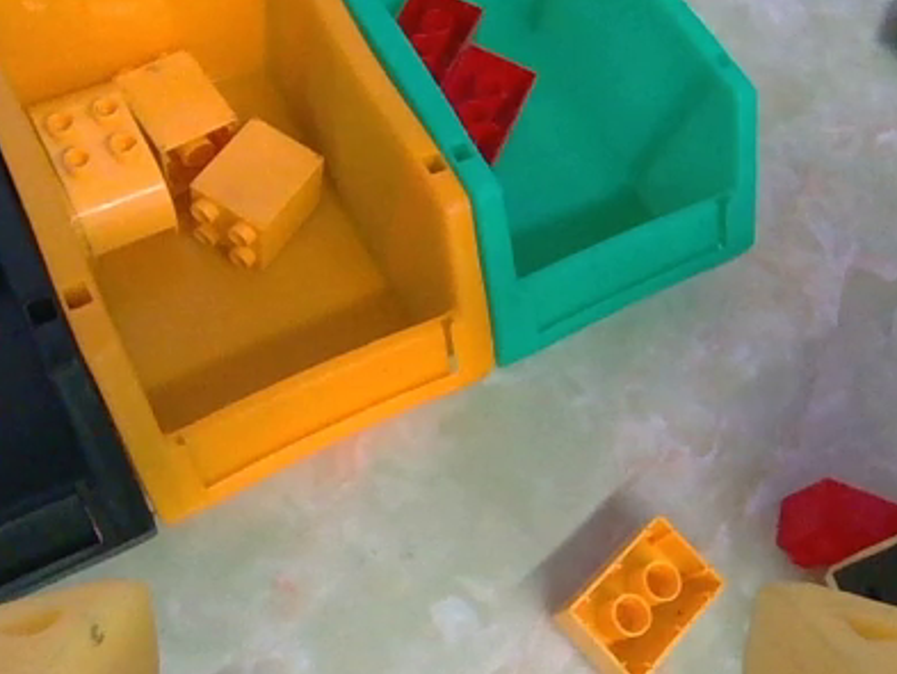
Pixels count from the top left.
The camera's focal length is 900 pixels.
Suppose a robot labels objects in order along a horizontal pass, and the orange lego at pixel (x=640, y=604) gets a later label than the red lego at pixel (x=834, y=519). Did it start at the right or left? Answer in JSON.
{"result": "right"}
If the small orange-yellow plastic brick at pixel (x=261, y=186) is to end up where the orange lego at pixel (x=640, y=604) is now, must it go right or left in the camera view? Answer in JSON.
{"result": "right"}
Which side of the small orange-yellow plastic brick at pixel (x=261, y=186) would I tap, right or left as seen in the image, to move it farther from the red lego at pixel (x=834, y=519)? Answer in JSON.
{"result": "right"}
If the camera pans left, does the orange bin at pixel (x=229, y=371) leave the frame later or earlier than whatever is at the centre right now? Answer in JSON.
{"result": "later"}
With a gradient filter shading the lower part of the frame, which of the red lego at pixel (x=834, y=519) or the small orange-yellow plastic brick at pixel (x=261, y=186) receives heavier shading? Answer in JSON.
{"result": "the red lego"}
